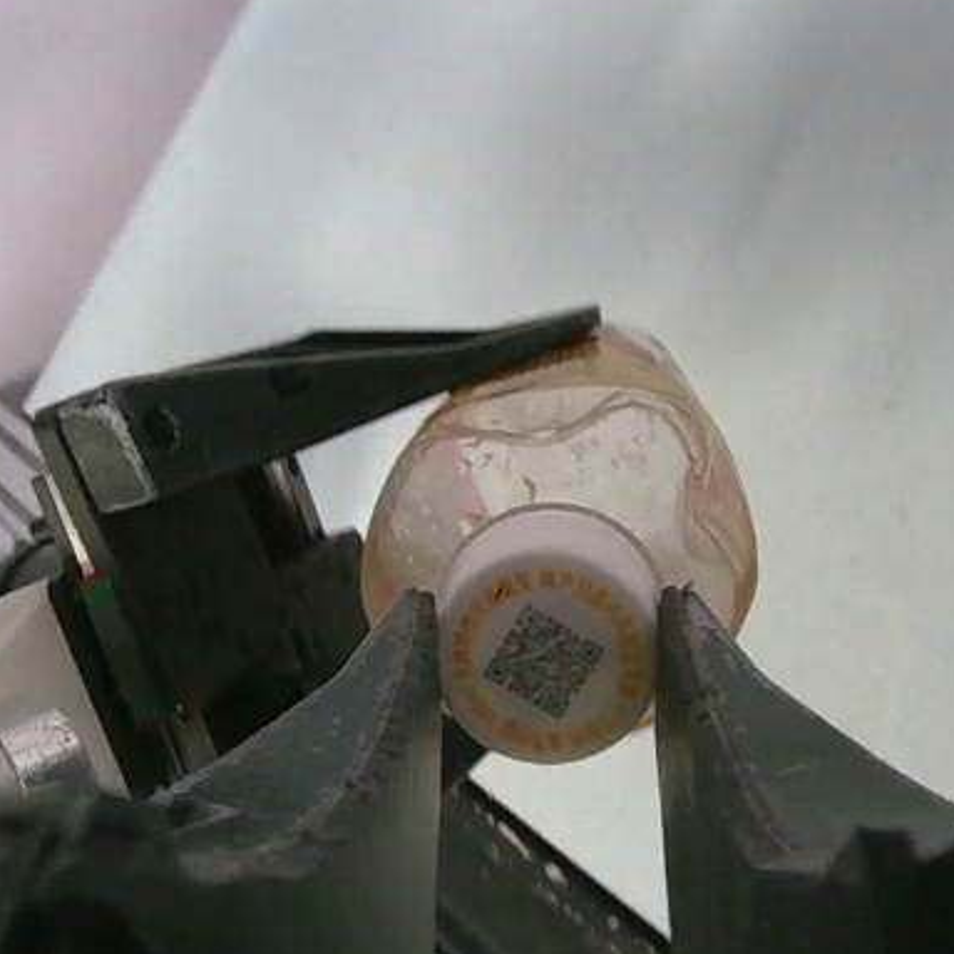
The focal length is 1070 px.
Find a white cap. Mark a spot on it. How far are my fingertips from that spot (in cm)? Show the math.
Where the fingertips would meet: at (555, 619), depth ≈ 14.9 cm
White cap: at (547, 595), depth ≈ 13.4 cm
Ahead = object depth - fingertip depth = 13.4 - 14.9 = -1.5 cm
Right of the fingertips ≈ -0.1 cm
Down from the fingertips ≈ -0.5 cm
Total distance = sqrt(ahead^2 + right^2 + down^2) = sqrt((-1.5)^2 + (-0.1)^2 + (-0.5)^2) = 1.6 cm
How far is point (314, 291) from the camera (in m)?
0.593
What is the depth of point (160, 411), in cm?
19.4
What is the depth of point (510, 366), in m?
0.238
